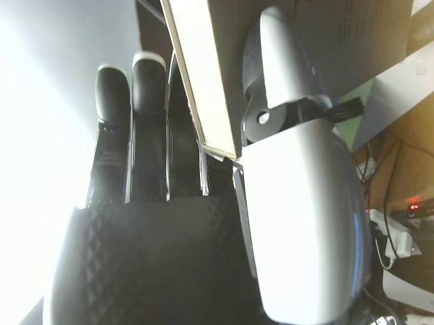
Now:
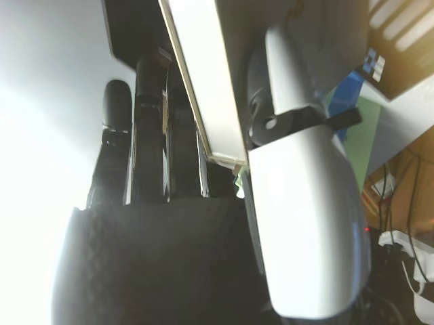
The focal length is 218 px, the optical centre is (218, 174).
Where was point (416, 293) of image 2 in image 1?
[385, 268]
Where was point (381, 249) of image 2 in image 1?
hidden
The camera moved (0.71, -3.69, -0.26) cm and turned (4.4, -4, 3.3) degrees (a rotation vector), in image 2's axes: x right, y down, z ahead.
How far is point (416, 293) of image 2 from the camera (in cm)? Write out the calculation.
Match in image 1: (385, 268)
Lens distortion: too large to triangulate
Depth by eye ≈ 54.7 cm
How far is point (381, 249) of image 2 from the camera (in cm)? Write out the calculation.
Match in image 1: hidden, so can't triangulate
Depth by eye ≈ 62.0 cm
